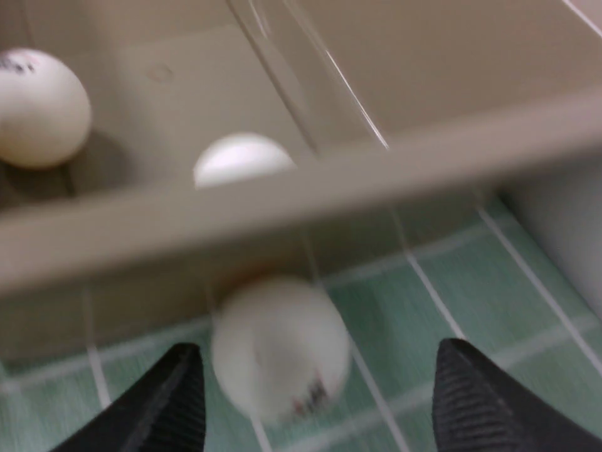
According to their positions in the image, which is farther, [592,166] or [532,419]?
[592,166]

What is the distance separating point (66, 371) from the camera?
0.754ft

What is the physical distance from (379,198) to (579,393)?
0.15 metres

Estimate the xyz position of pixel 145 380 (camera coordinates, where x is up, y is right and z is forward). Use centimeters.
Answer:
(-2.6, -2.7, 9.7)

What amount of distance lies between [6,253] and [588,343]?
243 mm

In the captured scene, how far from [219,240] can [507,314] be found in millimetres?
171

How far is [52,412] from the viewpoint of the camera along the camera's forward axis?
0.723 feet

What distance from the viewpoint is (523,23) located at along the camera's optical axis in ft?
0.74

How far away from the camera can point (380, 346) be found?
0.828 feet

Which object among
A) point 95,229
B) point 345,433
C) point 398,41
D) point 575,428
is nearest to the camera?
point 575,428

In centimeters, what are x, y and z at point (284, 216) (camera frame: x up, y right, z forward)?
(0.3, -0.5, 15.8)

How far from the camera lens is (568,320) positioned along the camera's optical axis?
0.27 metres

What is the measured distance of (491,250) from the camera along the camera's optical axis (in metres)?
0.29

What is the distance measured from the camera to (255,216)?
0.508ft

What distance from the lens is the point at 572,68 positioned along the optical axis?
21.3cm

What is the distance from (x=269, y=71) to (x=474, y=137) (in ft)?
0.60

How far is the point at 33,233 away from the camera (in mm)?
142

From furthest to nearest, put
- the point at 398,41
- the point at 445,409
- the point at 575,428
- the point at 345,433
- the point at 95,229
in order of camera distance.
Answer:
1. the point at 398,41
2. the point at 345,433
3. the point at 95,229
4. the point at 445,409
5. the point at 575,428

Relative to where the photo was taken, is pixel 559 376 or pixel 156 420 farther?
pixel 559 376

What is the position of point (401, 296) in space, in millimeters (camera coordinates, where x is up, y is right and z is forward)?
(-33, 48, 268)

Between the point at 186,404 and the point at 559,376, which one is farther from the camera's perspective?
the point at 559,376

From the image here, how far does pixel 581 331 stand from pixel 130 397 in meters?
0.24
